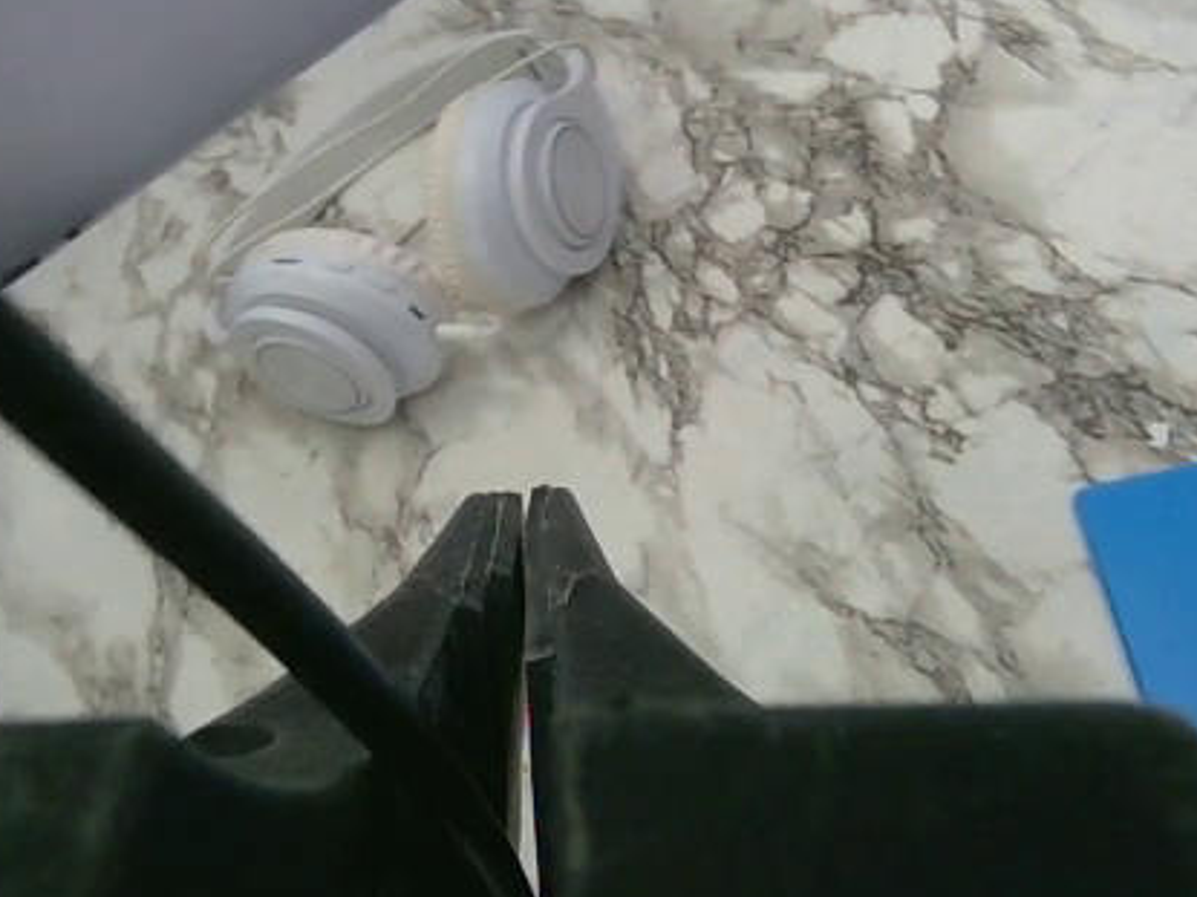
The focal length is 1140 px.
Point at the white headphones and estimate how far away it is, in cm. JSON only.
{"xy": [330, 312], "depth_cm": 40.3}
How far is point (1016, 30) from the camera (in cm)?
43.4
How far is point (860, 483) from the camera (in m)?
0.352
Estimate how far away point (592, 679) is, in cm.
8.3
